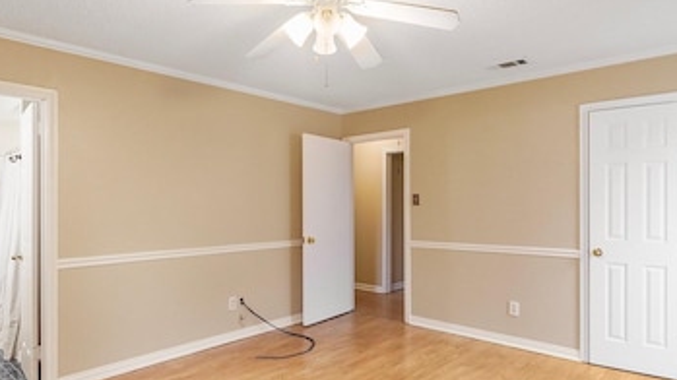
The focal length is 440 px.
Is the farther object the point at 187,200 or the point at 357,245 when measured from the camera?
the point at 357,245

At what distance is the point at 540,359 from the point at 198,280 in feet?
9.69

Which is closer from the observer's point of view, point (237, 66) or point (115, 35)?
point (115, 35)

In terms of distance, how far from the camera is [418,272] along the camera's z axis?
4.51 meters

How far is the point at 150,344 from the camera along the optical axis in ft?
11.6

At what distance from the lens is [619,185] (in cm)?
330

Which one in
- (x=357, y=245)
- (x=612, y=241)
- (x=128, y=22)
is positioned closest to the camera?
(x=128, y=22)

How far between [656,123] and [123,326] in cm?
425

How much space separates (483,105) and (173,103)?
2.75m

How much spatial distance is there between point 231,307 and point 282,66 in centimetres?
222

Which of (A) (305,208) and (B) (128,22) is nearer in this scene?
(B) (128,22)

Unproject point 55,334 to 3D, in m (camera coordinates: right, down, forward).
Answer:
(-1.92, 0.99, 3.05)

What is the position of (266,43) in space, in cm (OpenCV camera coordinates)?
(-39, -81, 248)

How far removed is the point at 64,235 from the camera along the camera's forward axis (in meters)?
3.14

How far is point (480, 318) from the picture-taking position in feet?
13.3

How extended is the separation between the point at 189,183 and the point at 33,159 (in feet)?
3.63

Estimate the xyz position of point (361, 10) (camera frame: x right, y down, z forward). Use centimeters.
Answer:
(12, -84, 211)

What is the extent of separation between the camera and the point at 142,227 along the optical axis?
3550 millimetres

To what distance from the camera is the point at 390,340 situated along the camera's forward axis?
404 cm

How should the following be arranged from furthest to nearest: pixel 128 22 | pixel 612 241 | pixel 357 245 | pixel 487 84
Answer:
pixel 357 245
pixel 487 84
pixel 612 241
pixel 128 22

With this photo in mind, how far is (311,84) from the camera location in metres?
4.18

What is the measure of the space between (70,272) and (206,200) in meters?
1.20

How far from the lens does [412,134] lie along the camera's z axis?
462cm
